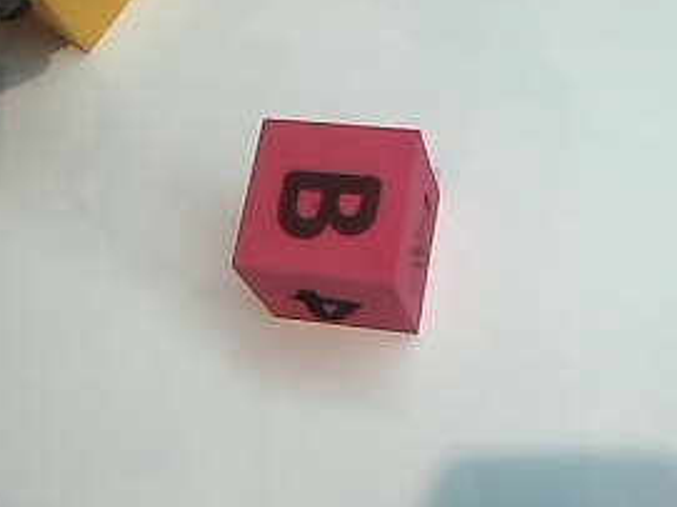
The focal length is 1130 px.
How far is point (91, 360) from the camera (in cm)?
39.4
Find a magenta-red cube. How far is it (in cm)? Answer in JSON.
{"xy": [343, 196], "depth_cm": 34.1}
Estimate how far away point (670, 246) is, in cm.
36.8
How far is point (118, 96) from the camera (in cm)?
42.9
